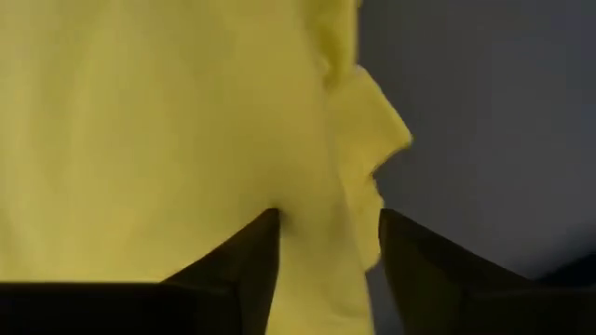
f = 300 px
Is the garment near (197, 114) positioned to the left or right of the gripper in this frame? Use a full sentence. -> Horizontally, the garment near (197, 114) is offset from the gripper to the left.
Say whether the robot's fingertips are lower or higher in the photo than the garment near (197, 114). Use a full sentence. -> The robot's fingertips are lower in the photo.
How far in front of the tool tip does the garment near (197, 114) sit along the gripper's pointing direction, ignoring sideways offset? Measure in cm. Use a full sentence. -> Measured along the approach axis, the fingertips are short of the garment near (197, 114) by 2.6 centimetres.
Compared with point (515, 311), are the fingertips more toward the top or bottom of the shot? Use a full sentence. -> The fingertips are closer to the top edge than point (515, 311).
